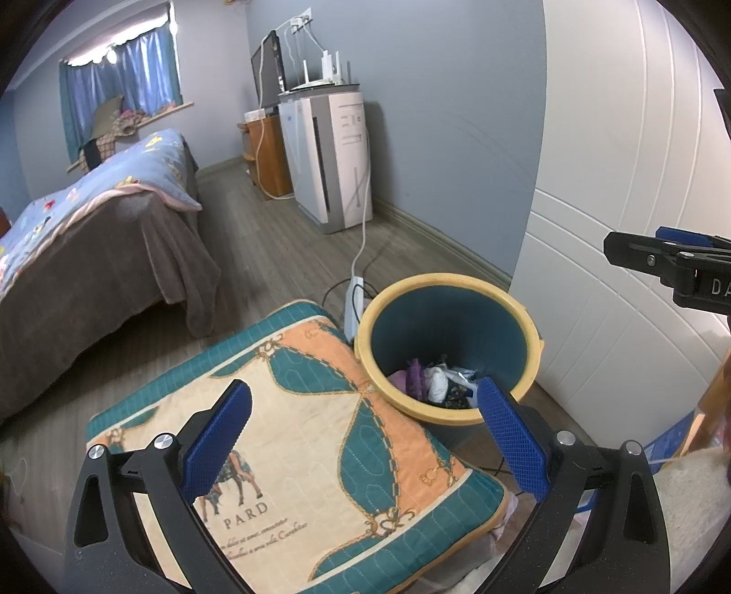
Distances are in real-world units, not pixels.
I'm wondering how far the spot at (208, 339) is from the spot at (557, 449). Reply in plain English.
Close to 878 millimeters.

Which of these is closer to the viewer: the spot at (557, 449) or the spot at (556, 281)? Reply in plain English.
The nearer one is the spot at (557, 449).

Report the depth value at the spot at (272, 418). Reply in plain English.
Depth: 328 millimeters.

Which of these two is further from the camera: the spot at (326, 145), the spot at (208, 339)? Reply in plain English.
The spot at (326, 145), it's more distant.

